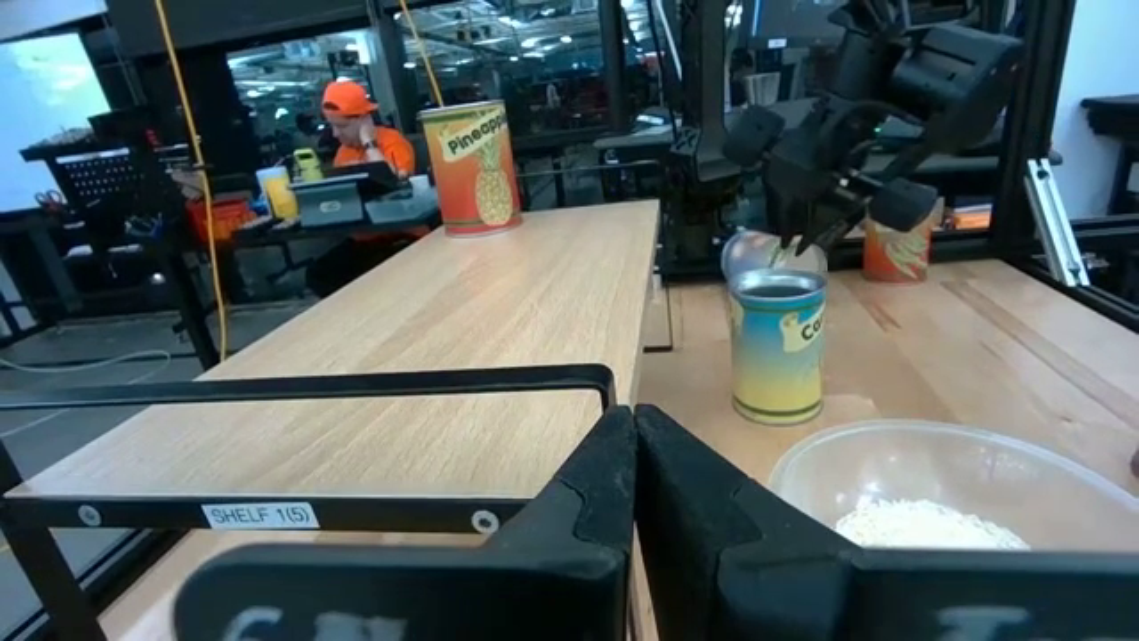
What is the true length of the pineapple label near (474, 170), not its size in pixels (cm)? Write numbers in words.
ten centimetres
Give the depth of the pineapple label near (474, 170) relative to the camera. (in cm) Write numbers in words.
forty-five centimetres
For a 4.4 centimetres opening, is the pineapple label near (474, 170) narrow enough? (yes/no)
no
